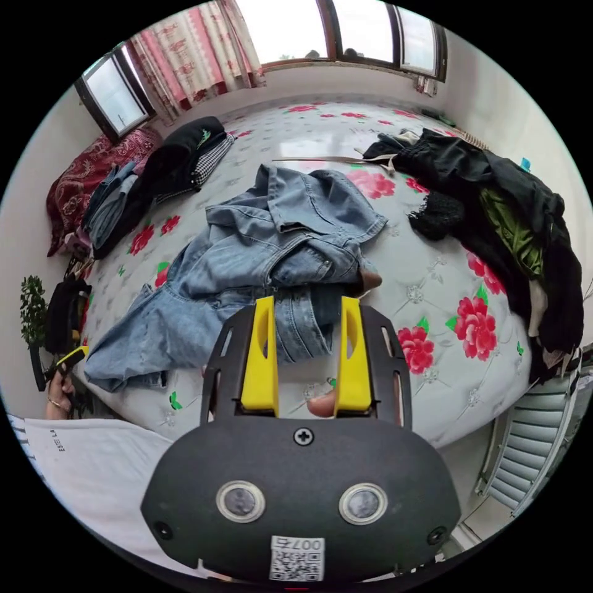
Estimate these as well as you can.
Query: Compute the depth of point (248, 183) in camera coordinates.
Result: Maybe 50.0 cm.
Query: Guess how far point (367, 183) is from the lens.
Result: Roughly 43.1 cm from the viewpoint.
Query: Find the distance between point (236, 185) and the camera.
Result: 51.1 cm, roughly.
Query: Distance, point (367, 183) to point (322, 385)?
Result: About 55.6 cm, straight-line.
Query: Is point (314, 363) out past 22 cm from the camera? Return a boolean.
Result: True
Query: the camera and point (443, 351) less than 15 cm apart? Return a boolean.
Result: False
